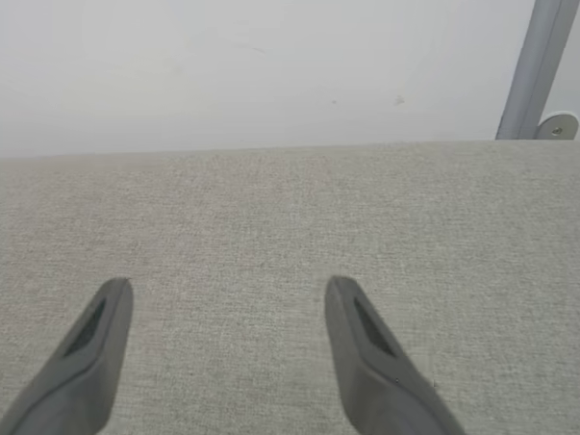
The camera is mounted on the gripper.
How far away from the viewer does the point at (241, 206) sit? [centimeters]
Maybe 31.3 cm.
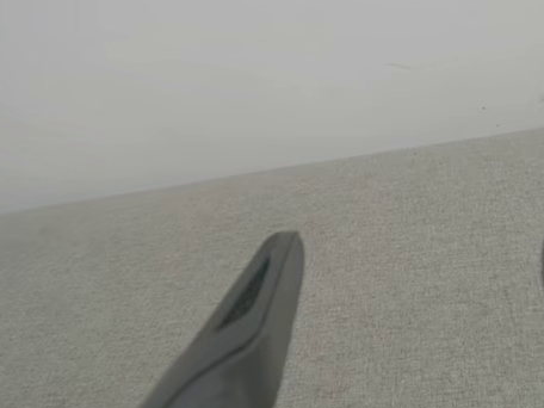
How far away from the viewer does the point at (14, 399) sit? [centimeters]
Maybe 35.9 cm.
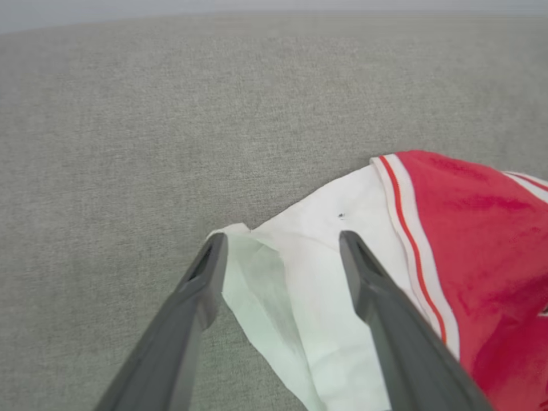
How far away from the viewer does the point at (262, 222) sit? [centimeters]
Maybe 18.1 cm.
